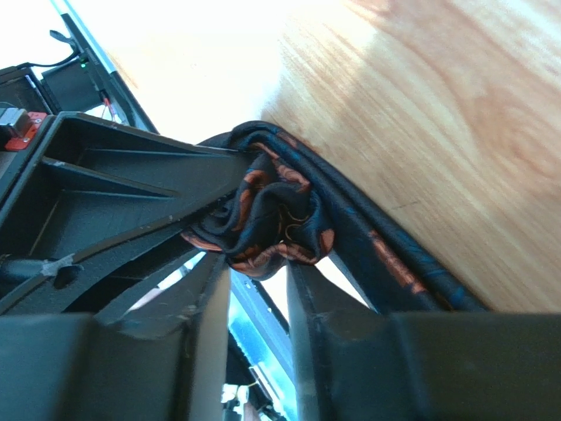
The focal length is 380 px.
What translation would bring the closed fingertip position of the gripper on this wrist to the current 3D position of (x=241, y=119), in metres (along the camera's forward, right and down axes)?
(0.019, -0.010, -0.057)

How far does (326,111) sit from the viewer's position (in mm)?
110

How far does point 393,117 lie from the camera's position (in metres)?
0.09

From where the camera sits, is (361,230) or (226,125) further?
(226,125)

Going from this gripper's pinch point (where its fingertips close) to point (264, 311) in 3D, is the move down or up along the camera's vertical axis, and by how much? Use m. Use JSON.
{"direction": "down", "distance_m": 0.079}

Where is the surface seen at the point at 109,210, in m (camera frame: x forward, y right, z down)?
(0.135, -0.063, 0.000)

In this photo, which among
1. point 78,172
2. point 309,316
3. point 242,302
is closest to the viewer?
point 309,316

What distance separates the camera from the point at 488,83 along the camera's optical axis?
65 millimetres

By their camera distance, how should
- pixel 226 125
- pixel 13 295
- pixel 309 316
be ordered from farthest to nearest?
pixel 226 125 → pixel 13 295 → pixel 309 316

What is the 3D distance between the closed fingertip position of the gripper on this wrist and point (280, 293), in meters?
0.13

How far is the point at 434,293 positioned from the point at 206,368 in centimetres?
6.2

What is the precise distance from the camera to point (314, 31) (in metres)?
0.10

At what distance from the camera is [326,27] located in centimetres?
9.1

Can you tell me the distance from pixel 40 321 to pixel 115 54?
0.38 metres

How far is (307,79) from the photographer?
0.11m

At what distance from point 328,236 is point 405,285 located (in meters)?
0.03

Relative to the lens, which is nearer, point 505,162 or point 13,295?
point 505,162

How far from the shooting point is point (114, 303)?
0.460ft

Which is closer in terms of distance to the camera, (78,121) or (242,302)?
(78,121)

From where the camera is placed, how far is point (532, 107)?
6.1 centimetres

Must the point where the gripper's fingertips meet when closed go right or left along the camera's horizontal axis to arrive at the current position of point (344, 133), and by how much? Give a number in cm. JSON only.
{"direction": "right", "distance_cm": 2.6}

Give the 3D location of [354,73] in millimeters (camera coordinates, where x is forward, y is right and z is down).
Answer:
(92, 18, -33)

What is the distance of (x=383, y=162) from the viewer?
100 millimetres

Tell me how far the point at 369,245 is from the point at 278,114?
57 mm

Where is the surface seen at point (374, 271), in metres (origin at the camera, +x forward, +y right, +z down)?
(0.116, 0.029, 0.019)

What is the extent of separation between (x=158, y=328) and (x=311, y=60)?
78mm

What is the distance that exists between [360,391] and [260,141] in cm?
10.7
